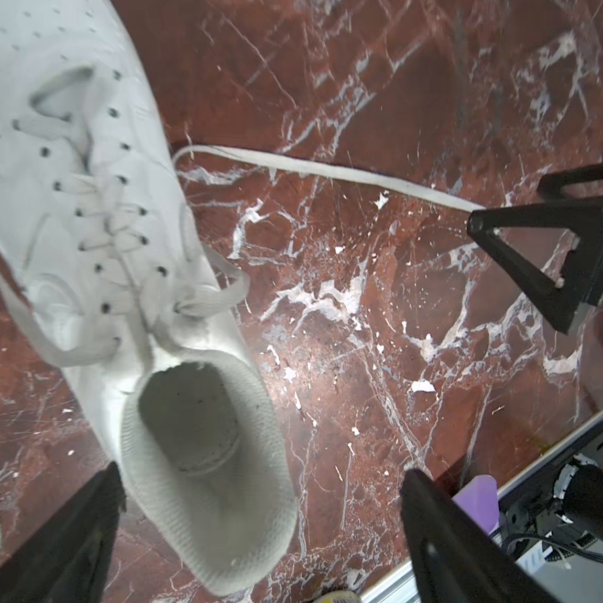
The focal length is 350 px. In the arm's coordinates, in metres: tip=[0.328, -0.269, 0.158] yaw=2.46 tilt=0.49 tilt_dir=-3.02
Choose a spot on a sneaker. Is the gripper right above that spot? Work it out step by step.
Sneaker: at (46, 114)
Spot straight below the gripper: (175, 345)
Gap right in the image ≈ -0.056 m
Gap up in the image ≈ 0.108 m
Image right, in the arm's axes = (cos(yaw), sin(yaw)) = (cos(2.46), sin(2.46)) = (-0.777, 0.630)
Image up, in the arm's axes = (-sin(yaw), cos(yaw)) = (-0.630, -0.777)
Move = gap right * image right + gap up * image up = -0.056 * (-0.777, 0.630) + 0.108 * (-0.630, -0.777) = (-0.025, -0.119) m
New position = tip + move = (0.328, -0.269) + (-0.025, -0.119) = (0.303, -0.388) m
Length of the move = sqrt((-0.025)^2 + (-0.119)^2) = 0.122 m
Lined up (within 0.02 m)? 0.122 >= 0.02, so no
